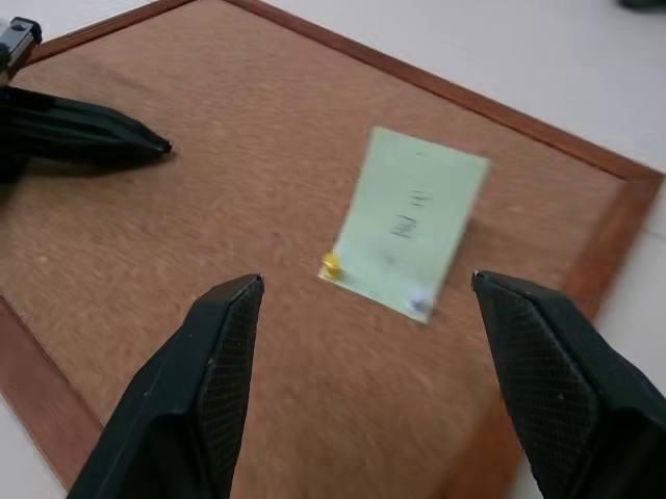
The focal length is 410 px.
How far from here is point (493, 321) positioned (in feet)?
0.309

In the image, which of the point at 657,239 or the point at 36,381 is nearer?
the point at 36,381

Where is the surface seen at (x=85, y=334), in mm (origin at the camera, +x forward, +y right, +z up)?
(166, -99, -35)

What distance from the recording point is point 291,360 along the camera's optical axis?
162 millimetres

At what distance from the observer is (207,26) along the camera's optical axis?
33.1 centimetres

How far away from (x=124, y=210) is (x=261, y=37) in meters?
0.192

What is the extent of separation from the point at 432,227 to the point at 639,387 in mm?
125

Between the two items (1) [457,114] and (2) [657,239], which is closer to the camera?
(2) [657,239]

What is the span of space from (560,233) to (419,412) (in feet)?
0.394

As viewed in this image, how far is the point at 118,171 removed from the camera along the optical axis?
0.743ft

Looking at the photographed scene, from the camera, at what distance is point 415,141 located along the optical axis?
180mm

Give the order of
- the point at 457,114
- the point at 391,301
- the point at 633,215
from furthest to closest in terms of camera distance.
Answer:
the point at 457,114
the point at 633,215
the point at 391,301

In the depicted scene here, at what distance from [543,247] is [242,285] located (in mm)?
163

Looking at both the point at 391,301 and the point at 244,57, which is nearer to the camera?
the point at 391,301

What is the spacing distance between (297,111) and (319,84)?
36 millimetres

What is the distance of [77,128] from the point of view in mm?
207

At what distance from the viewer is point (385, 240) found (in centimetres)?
19.0

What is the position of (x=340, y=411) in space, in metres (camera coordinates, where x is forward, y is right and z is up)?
(0.149, 0.005, -0.059)

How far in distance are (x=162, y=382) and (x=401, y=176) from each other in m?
0.144

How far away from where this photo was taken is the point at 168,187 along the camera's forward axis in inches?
8.62

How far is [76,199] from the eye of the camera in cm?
21.4

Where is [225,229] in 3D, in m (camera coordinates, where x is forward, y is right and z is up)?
(0.201, -0.050, 0.010)

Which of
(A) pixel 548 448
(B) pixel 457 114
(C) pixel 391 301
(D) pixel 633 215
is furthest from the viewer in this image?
(B) pixel 457 114
